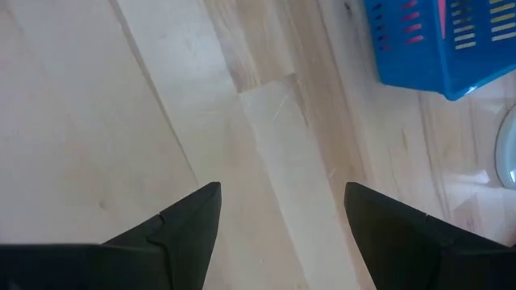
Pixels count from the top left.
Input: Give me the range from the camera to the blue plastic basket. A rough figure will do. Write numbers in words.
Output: Twenty-two centimetres
